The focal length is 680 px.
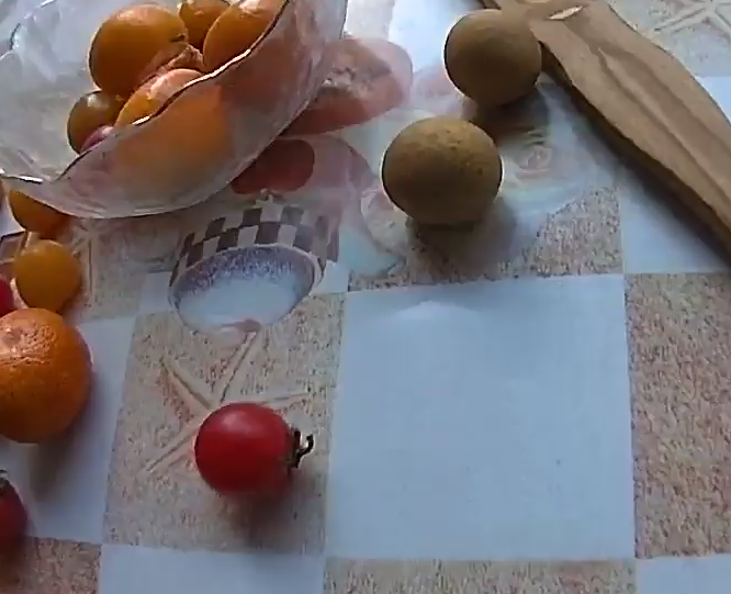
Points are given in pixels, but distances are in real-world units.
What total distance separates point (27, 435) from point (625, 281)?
158 millimetres

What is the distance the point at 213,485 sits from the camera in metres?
0.14

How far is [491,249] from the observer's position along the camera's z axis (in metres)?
0.16

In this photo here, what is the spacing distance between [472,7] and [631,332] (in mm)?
126

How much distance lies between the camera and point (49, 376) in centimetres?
16.4

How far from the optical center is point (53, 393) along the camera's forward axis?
16.4 cm

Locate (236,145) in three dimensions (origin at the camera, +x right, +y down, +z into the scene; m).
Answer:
(-0.035, -0.040, 0.172)

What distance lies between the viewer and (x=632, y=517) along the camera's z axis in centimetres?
12.1

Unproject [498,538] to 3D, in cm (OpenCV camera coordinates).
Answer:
(2.6, 4.9, 12.9)

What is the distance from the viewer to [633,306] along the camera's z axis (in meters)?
0.14

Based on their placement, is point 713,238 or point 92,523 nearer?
point 713,238

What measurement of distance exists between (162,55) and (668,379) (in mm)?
175

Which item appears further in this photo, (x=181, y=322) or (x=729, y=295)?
(x=181, y=322)

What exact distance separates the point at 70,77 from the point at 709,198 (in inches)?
8.61

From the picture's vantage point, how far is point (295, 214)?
18.6 cm

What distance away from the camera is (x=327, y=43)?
0.17 m

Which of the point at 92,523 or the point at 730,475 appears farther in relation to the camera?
the point at 92,523

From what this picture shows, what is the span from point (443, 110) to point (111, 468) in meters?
0.13

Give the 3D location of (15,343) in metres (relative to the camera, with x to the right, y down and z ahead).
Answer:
(-0.095, 0.008, 0.165)

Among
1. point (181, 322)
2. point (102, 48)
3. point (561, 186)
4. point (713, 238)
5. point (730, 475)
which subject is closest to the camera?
point (730, 475)

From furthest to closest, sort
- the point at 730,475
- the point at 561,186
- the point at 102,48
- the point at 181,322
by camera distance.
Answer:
the point at 102,48, the point at 181,322, the point at 561,186, the point at 730,475

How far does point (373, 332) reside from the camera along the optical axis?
0.16 m

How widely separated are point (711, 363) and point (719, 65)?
9.3cm
